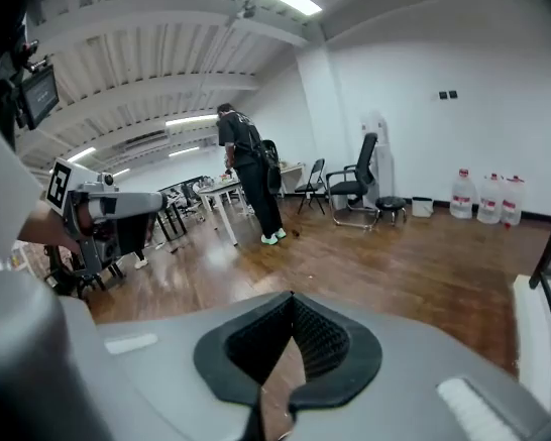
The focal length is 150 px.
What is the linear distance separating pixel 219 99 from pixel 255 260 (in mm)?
3132

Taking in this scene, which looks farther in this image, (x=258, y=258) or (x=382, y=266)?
(x=258, y=258)

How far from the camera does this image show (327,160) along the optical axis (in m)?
1.622

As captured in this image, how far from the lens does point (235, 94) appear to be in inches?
97.82

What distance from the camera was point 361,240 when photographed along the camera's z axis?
0.978 m

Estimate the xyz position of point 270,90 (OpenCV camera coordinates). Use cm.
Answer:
(-11.9, -196.2, 194.4)

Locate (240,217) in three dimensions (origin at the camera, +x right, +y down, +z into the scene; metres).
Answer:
(-0.540, -0.047, 2.376)

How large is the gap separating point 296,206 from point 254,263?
118.3 cm

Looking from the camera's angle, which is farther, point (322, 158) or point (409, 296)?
point (322, 158)

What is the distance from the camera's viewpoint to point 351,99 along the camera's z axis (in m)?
1.207

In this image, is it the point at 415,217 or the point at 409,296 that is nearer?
the point at 409,296

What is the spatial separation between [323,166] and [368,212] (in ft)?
2.386

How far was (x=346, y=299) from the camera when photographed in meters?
0.613

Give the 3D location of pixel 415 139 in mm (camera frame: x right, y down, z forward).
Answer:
(1184, -724, 928)

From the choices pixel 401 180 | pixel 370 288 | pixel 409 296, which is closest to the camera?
pixel 409 296

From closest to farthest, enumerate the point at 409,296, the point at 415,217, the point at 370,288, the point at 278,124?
the point at 409,296 → the point at 370,288 → the point at 415,217 → the point at 278,124

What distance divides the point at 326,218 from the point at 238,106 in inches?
113.18

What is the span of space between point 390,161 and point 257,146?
1195 mm

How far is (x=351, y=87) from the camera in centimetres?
114.4

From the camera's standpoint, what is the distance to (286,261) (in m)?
1.051

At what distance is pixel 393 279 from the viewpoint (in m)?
0.599

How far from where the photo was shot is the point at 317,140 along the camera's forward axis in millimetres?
1611

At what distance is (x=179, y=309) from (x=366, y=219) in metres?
1.620
